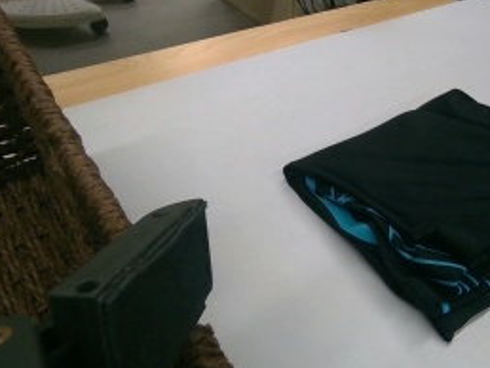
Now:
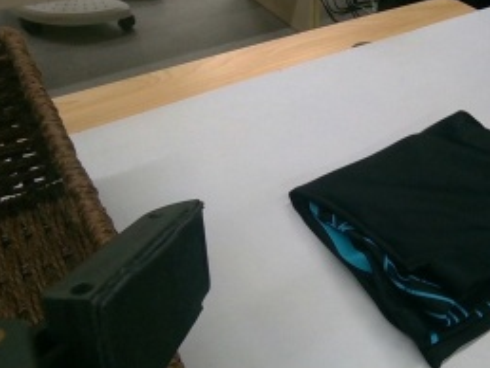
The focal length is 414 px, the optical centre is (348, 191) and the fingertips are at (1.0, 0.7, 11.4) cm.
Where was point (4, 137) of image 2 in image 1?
out of view
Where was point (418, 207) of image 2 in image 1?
[420, 178]
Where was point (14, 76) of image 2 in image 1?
out of view
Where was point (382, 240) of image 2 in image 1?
[385, 209]
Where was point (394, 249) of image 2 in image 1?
[399, 218]
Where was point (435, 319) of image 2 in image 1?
[446, 287]
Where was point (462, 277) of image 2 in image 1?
[471, 243]
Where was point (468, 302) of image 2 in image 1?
[477, 271]
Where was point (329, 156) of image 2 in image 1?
[324, 132]
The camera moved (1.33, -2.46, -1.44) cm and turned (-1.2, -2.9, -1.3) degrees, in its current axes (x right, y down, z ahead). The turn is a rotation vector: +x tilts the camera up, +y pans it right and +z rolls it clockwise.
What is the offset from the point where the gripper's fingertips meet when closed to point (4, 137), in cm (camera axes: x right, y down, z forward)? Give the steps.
In image 1: out of view, so can't triangulate
Depth: about 25.2 cm
Right of the camera: about -21.2 cm
Down from the camera: about -3.4 cm
From the fingertips = (right, down, depth) - fingertips = (-21.2, -3.4, 25.2) - (1.0, 0.7, 11.4) = (-22.2, -4.1, 13.8) cm
Would the fingertips close on that exact spot? no
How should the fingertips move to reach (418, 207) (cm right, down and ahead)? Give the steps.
In image 1: (420, 178)
Lens distortion: small
Without the rotation = (420, 178) rotated by (1.2, 2.9, 1.3) degrees = (442, 171)
Shift in y = 171 - 207 = -36 px
Pixels from centre = 171 - 191 = -20 px
Depth = (focal length * move down - pixels from centre * move ahead) / shift = (414 * (-2.46) - (-20) * (-1.44)) / (-36) = (-1018.44 - 28.8) / (-36) = -1047.24 / (-36) = 29.1 cm
Right of the camera = (x - centre x) * depth / focal length = (418 - 348) * 29.1 / 414 = 4.9 cm
Down from the camera = (y - centre y) * depth / focal length = (207 - 191) * 29.1 / 414 = 1.1 cm
From the fingertips = (right, down, depth) - fingertips = (4.9, 1.1, 29.1) - (1.0, 0.7, 11.4) = (3.9, 0.4, 17.7) cm
Would the fingertips close on that exact spot? no
